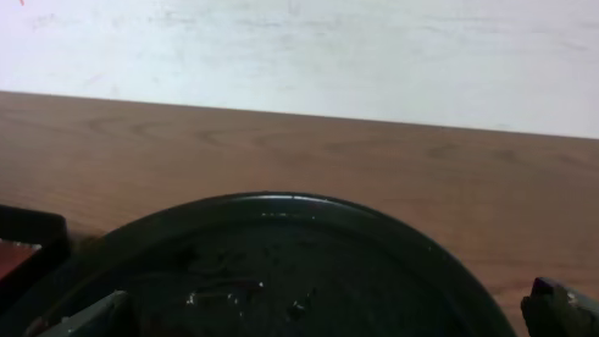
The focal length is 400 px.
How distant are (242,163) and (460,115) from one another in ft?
1.063

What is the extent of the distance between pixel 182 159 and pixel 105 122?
0.661ft

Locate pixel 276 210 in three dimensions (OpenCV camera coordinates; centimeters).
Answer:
(-2.2, 4.2, 39.4)

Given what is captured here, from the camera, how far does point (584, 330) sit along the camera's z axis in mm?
71

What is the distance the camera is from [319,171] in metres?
0.483

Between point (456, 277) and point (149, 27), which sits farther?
point (149, 27)

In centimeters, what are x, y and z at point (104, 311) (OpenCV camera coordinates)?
(-4.1, 3.1, 8.6)

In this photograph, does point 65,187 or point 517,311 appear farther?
point 65,187

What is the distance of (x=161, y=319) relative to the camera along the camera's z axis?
0.972ft

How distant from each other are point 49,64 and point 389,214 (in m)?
0.687

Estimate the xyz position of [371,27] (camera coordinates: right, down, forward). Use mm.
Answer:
(101, -197, 551)

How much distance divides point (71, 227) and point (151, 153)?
159 mm

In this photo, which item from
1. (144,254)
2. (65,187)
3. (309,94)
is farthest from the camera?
(309,94)

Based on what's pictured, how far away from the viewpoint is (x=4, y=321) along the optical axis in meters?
0.290

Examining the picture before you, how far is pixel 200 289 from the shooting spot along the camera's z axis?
0.319 meters

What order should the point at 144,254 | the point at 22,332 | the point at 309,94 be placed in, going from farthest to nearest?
1. the point at 309,94
2. the point at 144,254
3. the point at 22,332

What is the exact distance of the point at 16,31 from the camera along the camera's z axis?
2.387ft

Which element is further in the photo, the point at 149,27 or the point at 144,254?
the point at 149,27

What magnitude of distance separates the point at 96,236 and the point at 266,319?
20.5 cm

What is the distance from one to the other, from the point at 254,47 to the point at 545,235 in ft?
1.533

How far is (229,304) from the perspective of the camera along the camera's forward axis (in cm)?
30.3

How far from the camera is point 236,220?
0.390 metres

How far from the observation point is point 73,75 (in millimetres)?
738
